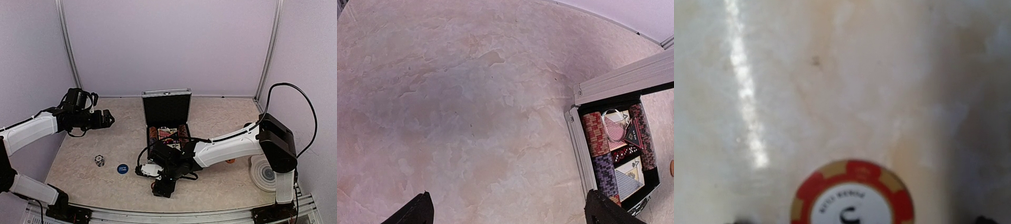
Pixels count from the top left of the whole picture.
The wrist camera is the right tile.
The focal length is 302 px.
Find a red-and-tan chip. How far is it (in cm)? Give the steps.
Pixel: (852, 200)
Edges: (797, 191), (908, 191)
Apparent span = 908 - 797 = 111 px
Physical span ≈ 3.6 cm
Depth = focal length × physical span / apparent span = 302 × 3.6 / 111 = 9.8 cm
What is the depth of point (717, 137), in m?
0.095
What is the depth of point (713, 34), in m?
0.095
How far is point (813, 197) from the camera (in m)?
0.095
